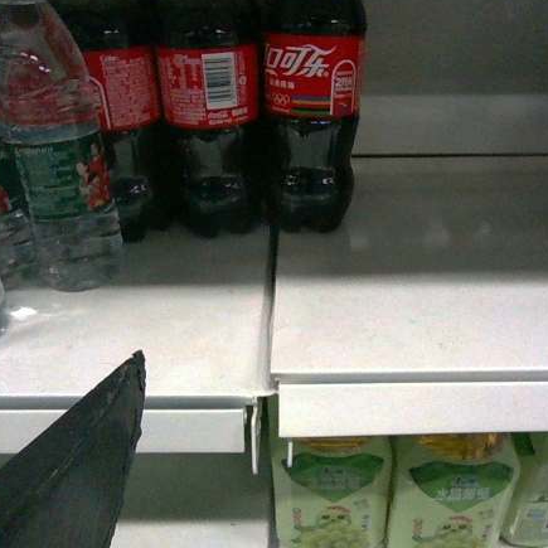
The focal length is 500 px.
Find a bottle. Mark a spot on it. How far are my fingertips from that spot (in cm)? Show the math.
Where the fingertips would meet: pixel (344, 370), depth ~ 10.1 cm
Bottle: pixel (40, 85), depth ~ 31.1 cm
Ahead = object depth - fingertip depth = 31.1 - 10.1 = 21.0 cm
Right of the fingertips ~ -17.1 cm
Down from the fingertips ~ -13.0 cm
Straight-line distance = sqrt(ahead**2 + right**2 + down**2) = sqrt(21.0**2 + (-17.1)**2 + (-13.0)**2) = 30.0 cm
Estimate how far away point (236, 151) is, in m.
0.412
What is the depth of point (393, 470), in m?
0.401
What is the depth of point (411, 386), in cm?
28.6
